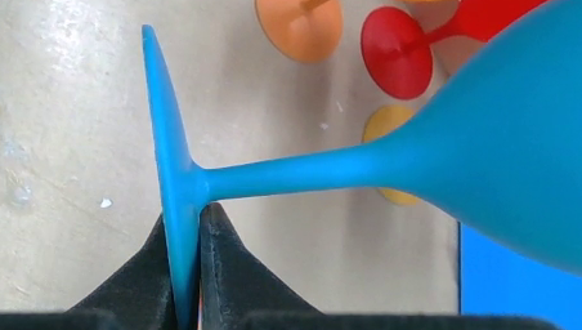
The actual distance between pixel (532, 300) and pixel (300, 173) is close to 42 cm.
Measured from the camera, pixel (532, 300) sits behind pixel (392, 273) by 8 cm.
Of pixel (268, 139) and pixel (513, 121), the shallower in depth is pixel (513, 121).
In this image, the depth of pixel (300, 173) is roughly 13 cm.
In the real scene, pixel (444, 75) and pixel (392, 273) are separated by 17 cm, point to point.
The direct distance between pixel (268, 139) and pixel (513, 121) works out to 25 cm.
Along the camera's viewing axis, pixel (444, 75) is 48 cm out.
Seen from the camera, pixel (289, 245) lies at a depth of 36 cm.
